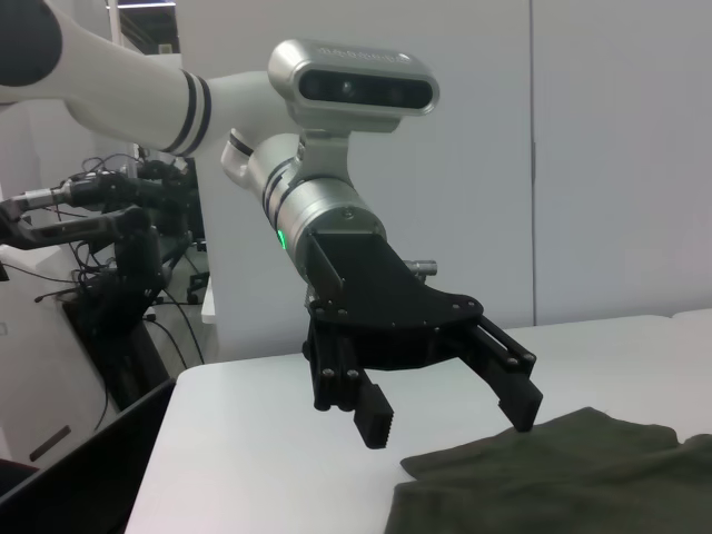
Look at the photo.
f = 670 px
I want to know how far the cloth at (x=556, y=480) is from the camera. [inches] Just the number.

18.8

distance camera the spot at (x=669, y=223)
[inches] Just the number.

33.8

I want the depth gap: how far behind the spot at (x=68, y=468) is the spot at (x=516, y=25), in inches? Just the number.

6.2

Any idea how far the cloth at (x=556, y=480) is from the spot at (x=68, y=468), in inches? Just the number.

16.9

